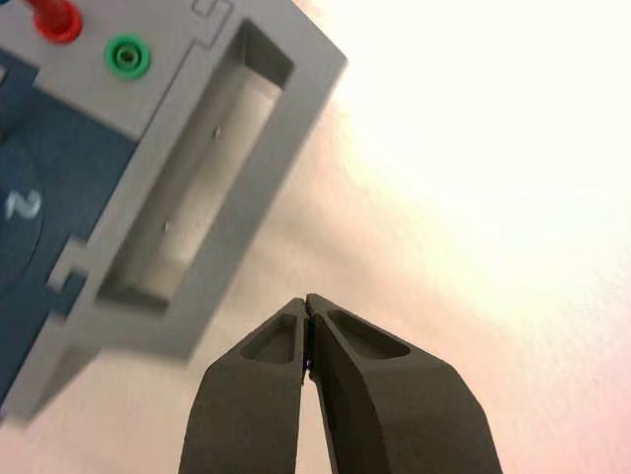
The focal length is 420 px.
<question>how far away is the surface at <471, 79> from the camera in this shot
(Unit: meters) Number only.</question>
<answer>0.239</answer>
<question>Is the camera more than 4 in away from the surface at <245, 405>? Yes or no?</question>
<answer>No.</answer>
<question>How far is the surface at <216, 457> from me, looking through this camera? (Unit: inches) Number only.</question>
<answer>2.7</answer>
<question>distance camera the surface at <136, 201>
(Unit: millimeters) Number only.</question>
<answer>135</answer>
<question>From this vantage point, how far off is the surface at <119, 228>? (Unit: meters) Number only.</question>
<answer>0.134</answer>
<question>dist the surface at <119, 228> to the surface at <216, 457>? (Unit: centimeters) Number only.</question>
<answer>9.0</answer>
